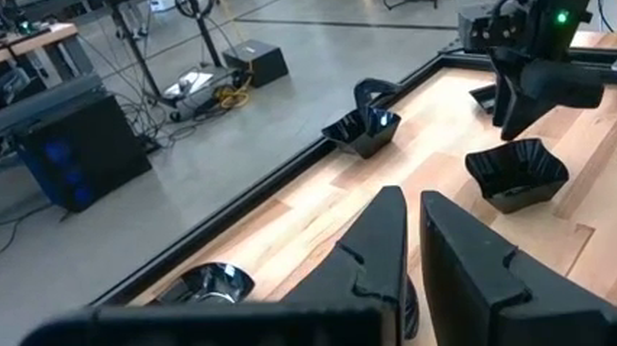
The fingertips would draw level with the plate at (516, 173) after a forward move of 35 cm.
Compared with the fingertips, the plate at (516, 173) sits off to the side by 14 cm to the right.
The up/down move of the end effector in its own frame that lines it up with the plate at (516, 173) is 16 cm down.
